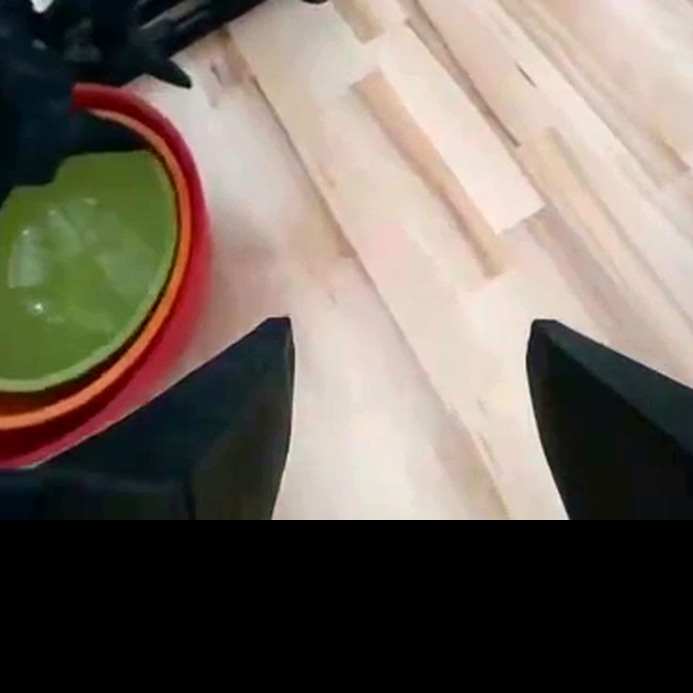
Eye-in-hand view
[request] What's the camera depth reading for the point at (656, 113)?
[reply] 436mm.
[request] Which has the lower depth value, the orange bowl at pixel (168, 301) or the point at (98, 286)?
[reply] The orange bowl at pixel (168, 301).
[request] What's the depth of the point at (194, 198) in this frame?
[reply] 380mm.
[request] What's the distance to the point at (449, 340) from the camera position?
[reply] 418mm.
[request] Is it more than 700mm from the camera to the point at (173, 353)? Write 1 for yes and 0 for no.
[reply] 0
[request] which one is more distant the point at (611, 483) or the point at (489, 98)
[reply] The point at (489, 98).
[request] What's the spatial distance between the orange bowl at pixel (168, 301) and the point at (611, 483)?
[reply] 314mm.
